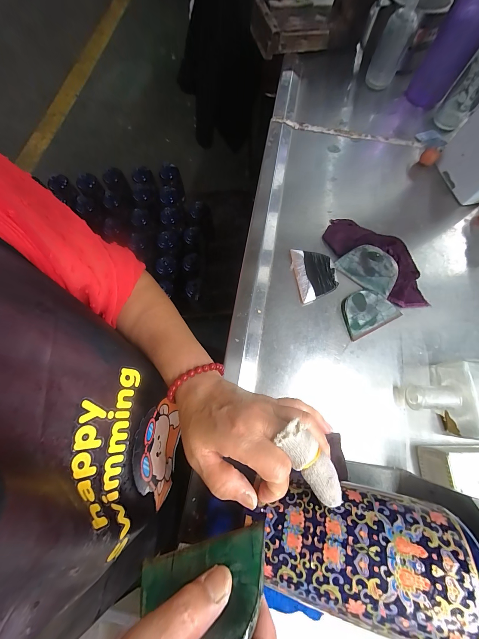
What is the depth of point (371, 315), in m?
0.356
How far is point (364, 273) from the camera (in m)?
0.366
